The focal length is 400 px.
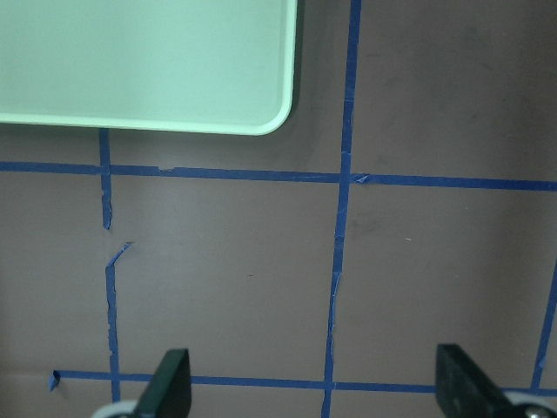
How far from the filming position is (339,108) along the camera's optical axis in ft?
1.302

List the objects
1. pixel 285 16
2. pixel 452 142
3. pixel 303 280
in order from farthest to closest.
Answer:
pixel 303 280 → pixel 452 142 → pixel 285 16

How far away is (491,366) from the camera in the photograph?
45.9 cm

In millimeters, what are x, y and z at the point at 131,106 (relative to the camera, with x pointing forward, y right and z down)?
(396, -145, -102)

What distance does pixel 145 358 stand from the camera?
46.0 cm

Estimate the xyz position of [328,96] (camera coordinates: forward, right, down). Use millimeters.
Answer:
(394, 48, -111)

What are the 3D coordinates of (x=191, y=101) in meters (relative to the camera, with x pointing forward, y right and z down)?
(0.395, -0.086, -0.106)

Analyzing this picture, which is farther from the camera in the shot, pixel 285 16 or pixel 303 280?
pixel 303 280

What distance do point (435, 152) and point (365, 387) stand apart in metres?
0.275

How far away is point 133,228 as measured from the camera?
1.397 ft

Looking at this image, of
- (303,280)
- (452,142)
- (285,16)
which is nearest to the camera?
(285,16)

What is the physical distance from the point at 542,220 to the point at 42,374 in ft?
1.904

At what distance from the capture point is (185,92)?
393 millimetres

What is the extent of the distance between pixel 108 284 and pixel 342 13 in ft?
1.202

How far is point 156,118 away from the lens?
398 mm

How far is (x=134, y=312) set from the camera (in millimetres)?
447

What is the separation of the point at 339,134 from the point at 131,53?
215mm

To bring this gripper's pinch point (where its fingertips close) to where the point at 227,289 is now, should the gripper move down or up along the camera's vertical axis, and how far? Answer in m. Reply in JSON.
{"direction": "down", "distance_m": 0.028}

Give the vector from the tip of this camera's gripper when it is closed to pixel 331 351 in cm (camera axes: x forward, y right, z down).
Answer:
(29.6, 4.6, 10.1)

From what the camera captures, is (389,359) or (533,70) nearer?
(533,70)

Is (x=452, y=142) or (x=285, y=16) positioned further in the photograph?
(x=452, y=142)

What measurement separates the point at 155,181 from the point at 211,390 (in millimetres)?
249

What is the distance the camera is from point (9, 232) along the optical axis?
42.7 centimetres

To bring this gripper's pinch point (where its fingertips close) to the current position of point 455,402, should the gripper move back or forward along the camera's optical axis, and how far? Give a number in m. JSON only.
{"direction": "back", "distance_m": 0.031}

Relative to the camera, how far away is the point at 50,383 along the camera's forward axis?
1.521 ft

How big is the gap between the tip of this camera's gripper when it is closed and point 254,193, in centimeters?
26.9

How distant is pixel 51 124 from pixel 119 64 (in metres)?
0.086
